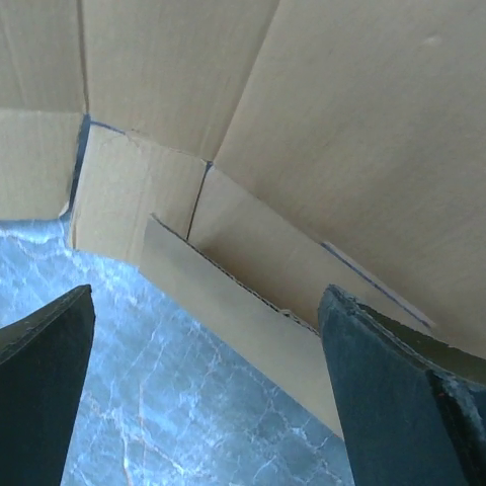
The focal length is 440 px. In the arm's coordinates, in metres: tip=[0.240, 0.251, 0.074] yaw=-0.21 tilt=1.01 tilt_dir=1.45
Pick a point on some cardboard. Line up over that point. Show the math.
Cardboard: at (139, 179)
Where the gripper would land: (226, 294)
Error right in the picture ≈ -0.037 m
Error up in the picture ≈ 0.052 m
Picture right, in the arm's axes = (cos(yaw), sin(yaw)) = (cos(-0.21), sin(-0.21)) = (0.978, -0.208)
Picture up, in the arm's axes = (-sin(yaw), cos(yaw)) = (0.208, 0.978)
Move = error right × picture right + error up × picture up = -0.037 × (0.978, -0.208) + 0.052 × (0.208, 0.978) = (-0.025, 0.059) m
New position = tip + move = (0.240, 0.251) + (-0.025, 0.059) = (0.215, 0.310) m
Distance to move = √((-0.025)² + 0.059²) = 0.064 m
Already lined up (within 0.02 m)? 0.064 ≥ 0.02, so no
